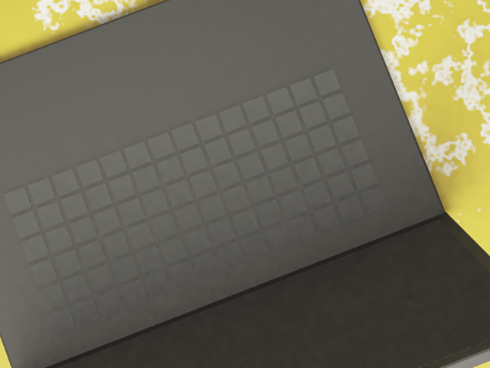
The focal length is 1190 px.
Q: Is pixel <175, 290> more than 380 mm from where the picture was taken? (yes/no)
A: Yes.
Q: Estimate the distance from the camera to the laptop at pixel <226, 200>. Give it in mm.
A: 884 mm.
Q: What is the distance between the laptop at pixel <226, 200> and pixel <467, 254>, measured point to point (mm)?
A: 185 mm.
